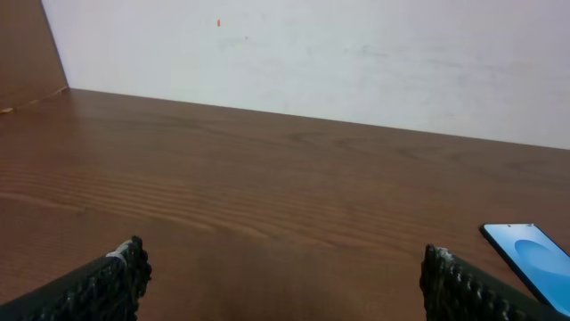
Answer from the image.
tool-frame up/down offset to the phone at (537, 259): 166 millimeters down
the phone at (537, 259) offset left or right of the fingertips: 278 millimeters right
